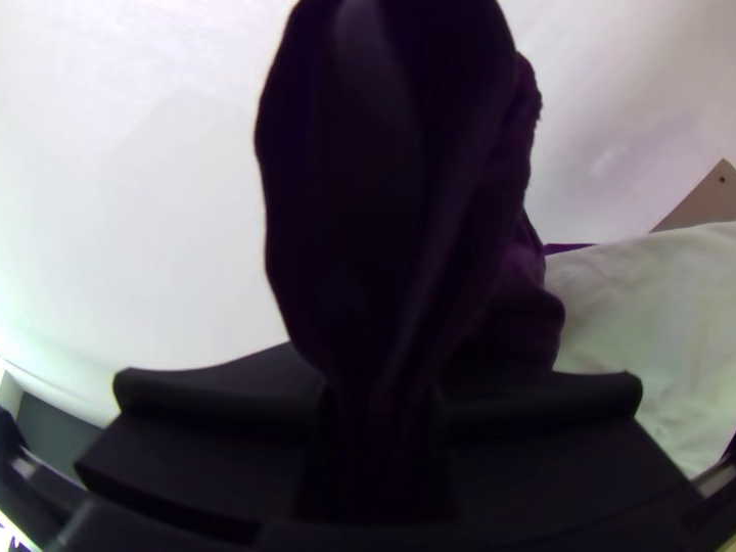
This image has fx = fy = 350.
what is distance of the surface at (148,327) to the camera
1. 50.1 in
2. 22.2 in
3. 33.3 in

2. 22.2 in

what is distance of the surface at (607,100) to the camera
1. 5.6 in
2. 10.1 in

2. 10.1 in

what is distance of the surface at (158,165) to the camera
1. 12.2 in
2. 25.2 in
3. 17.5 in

1. 12.2 in

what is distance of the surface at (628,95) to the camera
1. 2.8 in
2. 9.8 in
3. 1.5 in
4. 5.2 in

2. 9.8 in

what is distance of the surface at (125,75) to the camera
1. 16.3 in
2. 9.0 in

2. 9.0 in

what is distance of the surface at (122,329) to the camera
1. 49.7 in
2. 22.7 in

2. 22.7 in

